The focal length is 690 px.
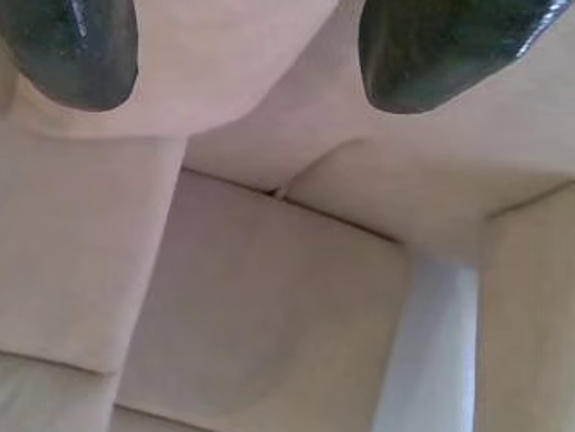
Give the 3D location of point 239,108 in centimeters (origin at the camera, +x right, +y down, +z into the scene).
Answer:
(-5.0, -10.9, 68.5)

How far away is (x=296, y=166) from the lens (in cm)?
105.6

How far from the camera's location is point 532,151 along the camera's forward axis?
3.089 feet

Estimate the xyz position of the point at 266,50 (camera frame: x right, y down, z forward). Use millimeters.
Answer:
(-18, -141, 580)

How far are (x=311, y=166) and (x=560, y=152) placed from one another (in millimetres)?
334

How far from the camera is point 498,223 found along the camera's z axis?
1.098 meters

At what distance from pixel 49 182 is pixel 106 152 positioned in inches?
2.62

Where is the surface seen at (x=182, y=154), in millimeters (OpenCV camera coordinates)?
(-119, -69, 758)

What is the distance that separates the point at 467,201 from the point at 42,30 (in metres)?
1.070

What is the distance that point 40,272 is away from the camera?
2.273ft

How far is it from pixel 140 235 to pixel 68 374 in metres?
0.166

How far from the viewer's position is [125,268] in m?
0.731

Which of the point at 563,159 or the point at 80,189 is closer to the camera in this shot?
the point at 80,189

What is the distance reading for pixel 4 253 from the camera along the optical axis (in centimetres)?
67.4

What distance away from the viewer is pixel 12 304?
0.687 m

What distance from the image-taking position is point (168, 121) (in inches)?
26.09

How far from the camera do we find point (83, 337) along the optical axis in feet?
2.372

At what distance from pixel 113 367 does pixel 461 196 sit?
592 mm

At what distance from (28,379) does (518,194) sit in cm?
72.4
